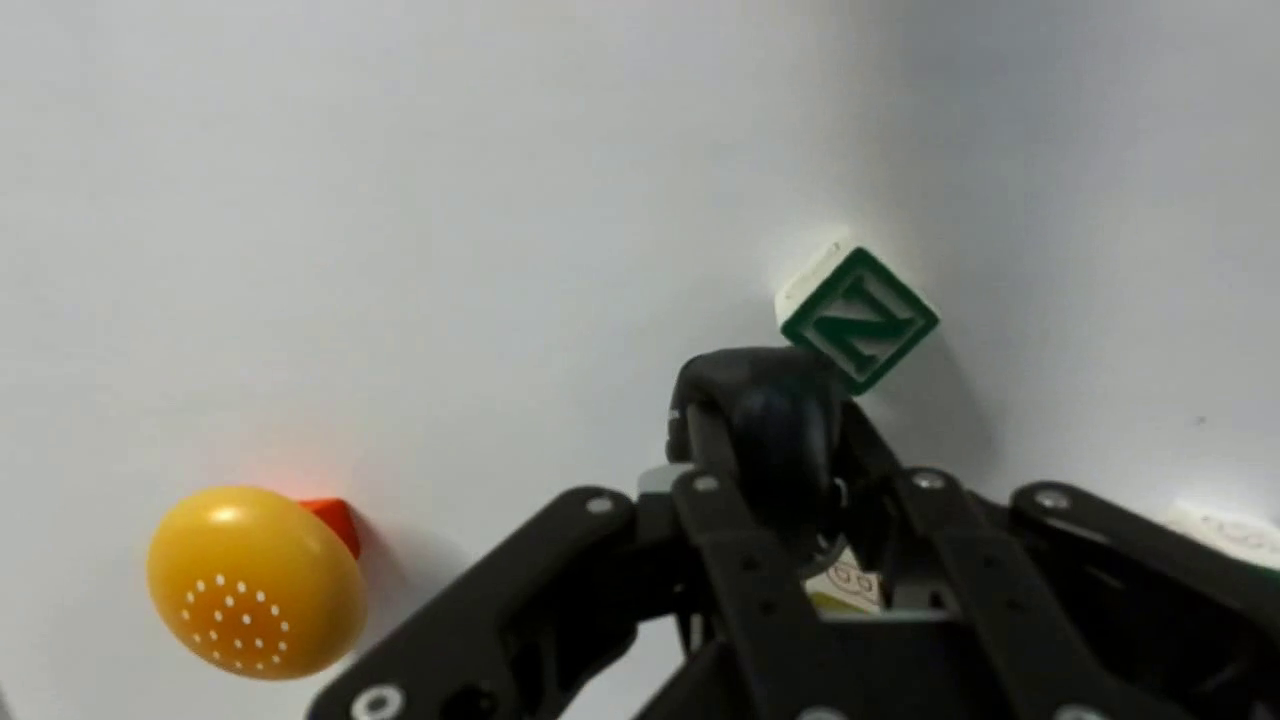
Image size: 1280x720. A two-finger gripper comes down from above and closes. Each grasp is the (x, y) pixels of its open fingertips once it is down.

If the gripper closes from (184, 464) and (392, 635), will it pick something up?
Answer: Yes

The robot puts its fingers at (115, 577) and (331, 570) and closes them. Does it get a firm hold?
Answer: No

